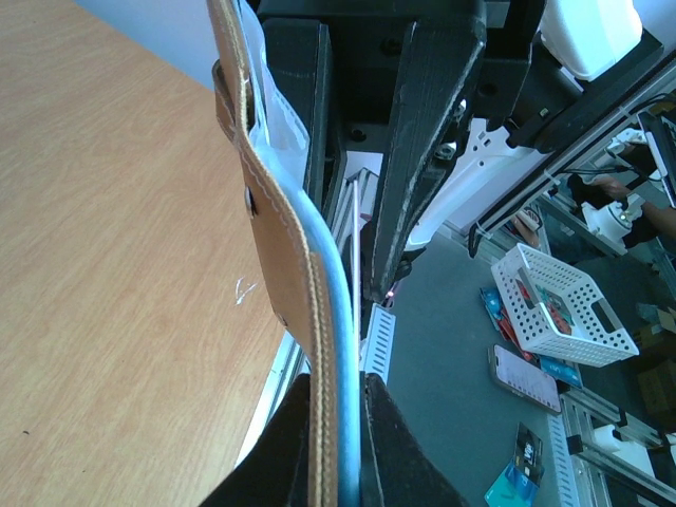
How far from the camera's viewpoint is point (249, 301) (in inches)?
22.10

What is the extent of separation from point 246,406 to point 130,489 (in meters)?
0.138

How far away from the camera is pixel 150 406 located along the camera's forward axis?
0.428m

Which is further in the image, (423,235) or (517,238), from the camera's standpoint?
(517,238)

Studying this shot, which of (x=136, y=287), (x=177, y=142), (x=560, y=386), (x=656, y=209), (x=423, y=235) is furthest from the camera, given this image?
(x=656, y=209)

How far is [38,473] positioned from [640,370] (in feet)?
10.834

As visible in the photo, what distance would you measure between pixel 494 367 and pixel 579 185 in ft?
3.382

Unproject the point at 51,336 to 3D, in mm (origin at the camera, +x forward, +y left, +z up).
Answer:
(417, 289, -88)

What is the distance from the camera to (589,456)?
0.703 m

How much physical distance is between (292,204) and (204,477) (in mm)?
425

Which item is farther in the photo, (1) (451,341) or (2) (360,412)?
(1) (451,341)

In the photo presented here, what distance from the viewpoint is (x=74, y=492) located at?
35.9cm

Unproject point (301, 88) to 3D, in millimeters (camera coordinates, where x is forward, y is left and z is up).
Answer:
(122, 10, 48)

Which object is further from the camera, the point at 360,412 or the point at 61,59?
the point at 61,59

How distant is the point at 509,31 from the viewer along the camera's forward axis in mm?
137

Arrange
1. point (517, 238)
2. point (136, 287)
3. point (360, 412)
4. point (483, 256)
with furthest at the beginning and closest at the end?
point (517, 238)
point (483, 256)
point (136, 287)
point (360, 412)

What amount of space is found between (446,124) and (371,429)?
8.7cm

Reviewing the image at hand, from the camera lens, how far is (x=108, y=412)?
1.329ft

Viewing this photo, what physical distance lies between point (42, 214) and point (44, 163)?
0.269 ft

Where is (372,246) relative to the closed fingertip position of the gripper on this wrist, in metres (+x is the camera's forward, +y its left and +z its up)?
(0.022, -0.010, 0.035)

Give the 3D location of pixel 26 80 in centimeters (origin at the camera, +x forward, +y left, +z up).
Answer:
(57.8, 43.4, 23.9)

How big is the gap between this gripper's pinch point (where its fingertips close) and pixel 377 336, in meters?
0.553

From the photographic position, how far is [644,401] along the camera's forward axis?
98.05 inches

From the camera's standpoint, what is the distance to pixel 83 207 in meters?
0.514

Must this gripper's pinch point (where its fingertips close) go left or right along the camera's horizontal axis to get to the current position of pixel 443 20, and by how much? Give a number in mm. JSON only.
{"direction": "right", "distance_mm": 30}

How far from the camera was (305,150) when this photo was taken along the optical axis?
11.5cm

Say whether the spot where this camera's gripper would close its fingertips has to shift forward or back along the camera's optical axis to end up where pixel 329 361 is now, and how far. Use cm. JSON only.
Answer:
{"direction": "back", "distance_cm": 2.1}
